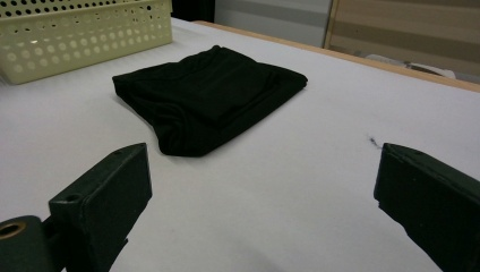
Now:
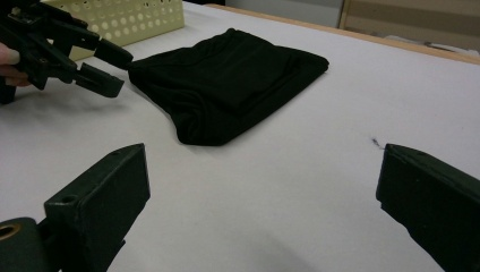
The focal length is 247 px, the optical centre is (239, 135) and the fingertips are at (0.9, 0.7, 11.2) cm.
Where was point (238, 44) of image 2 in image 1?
[222, 61]
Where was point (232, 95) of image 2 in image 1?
[213, 109]
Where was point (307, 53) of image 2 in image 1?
[287, 70]
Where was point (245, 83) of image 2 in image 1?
[226, 97]
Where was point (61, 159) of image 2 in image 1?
[42, 168]
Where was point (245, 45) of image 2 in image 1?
[228, 62]
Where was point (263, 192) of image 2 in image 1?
[239, 200]
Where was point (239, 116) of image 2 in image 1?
[219, 128]
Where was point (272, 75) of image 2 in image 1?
[252, 90]
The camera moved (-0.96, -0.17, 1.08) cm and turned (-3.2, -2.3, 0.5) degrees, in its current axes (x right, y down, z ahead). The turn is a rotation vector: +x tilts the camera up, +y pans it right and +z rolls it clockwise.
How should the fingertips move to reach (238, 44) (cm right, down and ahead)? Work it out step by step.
Same point in image 1: (222, 61)
Lens distortion: small
Without the rotation = (222, 61) rotated by (3.2, 2.3, -0.5) degrees = (231, 46)
Disparity in x = 231 - 238 = -7 px, too small to triangulate
Depth by eye ≈ 34.1 cm
Right of the camera = (x - centre x) · depth / focal length = (238 - 239) · 34.1 / 247 = -0.1 cm
Down from the camera = (y - centre y) · depth / focal length = (44 - 135) · 34.1 / 247 = -12.6 cm
From the fingertips = (right, down, depth) - fingertips = (-0.1, -12.6, 34.1) - (0.9, 0.7, 11.2) = (-1.0, -13.3, 22.9) cm
If I closed now, would that point be between the fingertips? no
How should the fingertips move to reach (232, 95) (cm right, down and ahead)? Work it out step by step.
Same point in image 1: (213, 109)
Lens distortion: small
Without the rotation = (213, 109) rotated by (3.2, 2.3, -0.5) degrees = (223, 95)
Disparity in x = 223 - 232 = -9 px, too small to triangulate
Depth by eye ≈ 24.3 cm
Right of the camera = (x - centre x) · depth / focal length = (232 - 239) · 24.3 / 247 = -0.7 cm
Down from the camera = (y - centre y) · depth / focal length = (95 - 135) · 24.3 / 247 = -3.9 cm
From the fingertips = (right, down, depth) - fingertips = (-0.7, -3.9, 24.3) - (0.9, 0.7, 11.2) = (-1.6, -4.6, 13.1) cm
If I closed now, would that point be between the fingertips? no
